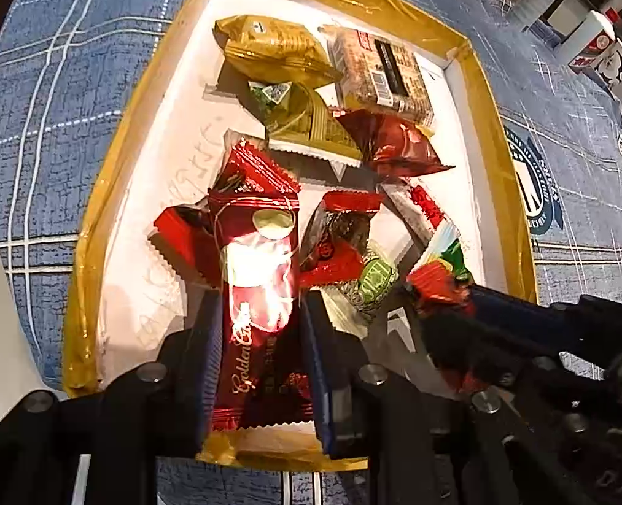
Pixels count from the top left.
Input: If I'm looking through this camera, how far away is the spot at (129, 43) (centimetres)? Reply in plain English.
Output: The spot at (129, 43) is at a depth of 19.1 cm.
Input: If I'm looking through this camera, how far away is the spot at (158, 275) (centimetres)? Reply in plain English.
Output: The spot at (158, 275) is at a depth of 15.3 cm.
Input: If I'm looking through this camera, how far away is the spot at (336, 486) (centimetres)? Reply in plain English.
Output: The spot at (336, 486) is at a depth of 15.6 cm.
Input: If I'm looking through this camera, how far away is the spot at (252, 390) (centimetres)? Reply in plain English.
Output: The spot at (252, 390) is at a depth of 11.4 cm.
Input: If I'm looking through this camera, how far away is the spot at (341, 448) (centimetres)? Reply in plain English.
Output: The spot at (341, 448) is at a depth of 7.1 cm.
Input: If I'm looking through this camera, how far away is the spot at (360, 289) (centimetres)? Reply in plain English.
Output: The spot at (360, 289) is at a depth of 17.3 cm.
